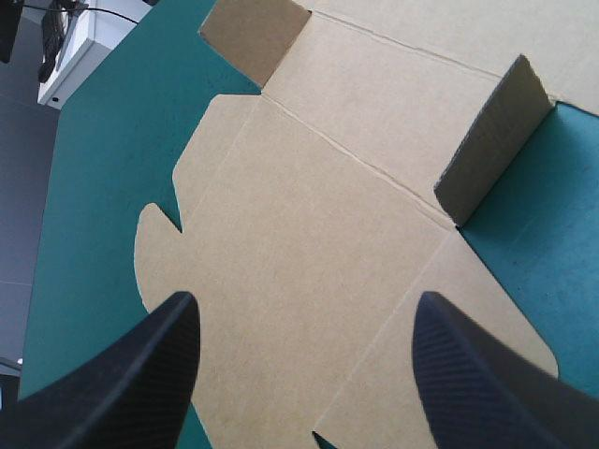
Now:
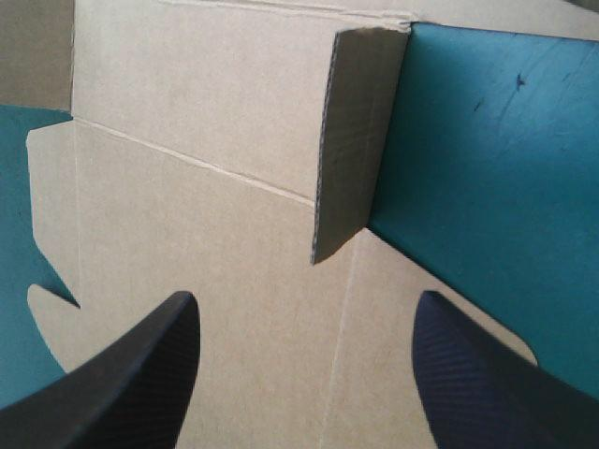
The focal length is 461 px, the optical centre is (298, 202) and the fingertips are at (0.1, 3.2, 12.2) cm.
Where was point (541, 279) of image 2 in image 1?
[588, 309]
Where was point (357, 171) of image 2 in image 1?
[479, 171]
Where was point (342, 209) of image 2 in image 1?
[456, 188]
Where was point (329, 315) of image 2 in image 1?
[395, 290]
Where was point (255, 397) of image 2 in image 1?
[296, 341]
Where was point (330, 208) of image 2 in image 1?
[448, 183]
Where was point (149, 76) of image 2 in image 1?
[337, 82]
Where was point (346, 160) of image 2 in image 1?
[478, 153]
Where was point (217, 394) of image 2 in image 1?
[262, 332]
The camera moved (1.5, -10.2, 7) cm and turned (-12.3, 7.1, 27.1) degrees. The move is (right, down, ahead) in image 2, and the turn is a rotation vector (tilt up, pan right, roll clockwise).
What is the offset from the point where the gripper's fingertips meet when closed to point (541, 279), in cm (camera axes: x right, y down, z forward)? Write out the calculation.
Same point in image 1: (588, 309)
Lens distortion: small
Corrected for the turn = (588, 309) rotated by (12.3, -7.1, -27.1) degrees = (509, 87)
Disparity in y = 87 − 279 = -192 px
Pixels from centre = 87 − 202 = -115 px
Depth = (focal length × move down − pixels from centre × move ahead) ÷ disparity = (461 × (-10.2) − (-115) × 7) ÷ (-192) = (-4702.2 − (-805)) ÷ (-192) = -3897.2 ÷ (-192) = 20.3 cm
Right of the camera = (x − centre x) × depth ÷ focal length = (541 − 298) × 20.3 ÷ 461 = 10.7 cm
Down from the camera = (y − centre y) × depth ÷ focal length = (279 − 202) × 20.3 ÷ 461 = 3.4 cm
Offset = (right, down, depth) − fingertips = (10.7, 3.4, 20.3) − (0.1, 3.2, 12.2) = (10.6, 0.2, 8.1) cm
Between the fingers? no
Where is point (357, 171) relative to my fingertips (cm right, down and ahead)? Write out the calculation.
Same point in image 1: (479, 171)
Lens distortion: small
Corrected for the turn = (479, 171) rotated by (12.3, -7.1, -27.1) degrees = (368, 6)
Disparity in y = 6 − 171 = -165 px
Pixels from centre = 6 − 202 = -196 px
Depth = (focal length × move down − pixels from centre × move ahead) ÷ disparity = (461 × (-10.2) − (-196) × 7) ÷ (-165) = (-4702.2 − (-1372)) ÷ (-165) = -3330.2 ÷ (-165) = 20.2 cm
Right of the camera = (x − centre x) × depth ÷ focal length = (357 − 298) × 20.2 ÷ 461 = 2.6 cm
Down from the camera = (y − centre y) × depth ÷ focal length = (171 − 202) × 20.2 ÷ 461 = -1.4 cm
Offset = (right, down, depth) − fingertips = (2.6, -1.4, 20.2) − (0.1, 3.2, 12.2) = (2.5, -4.6, 8.0) cm
Between the fingers? no
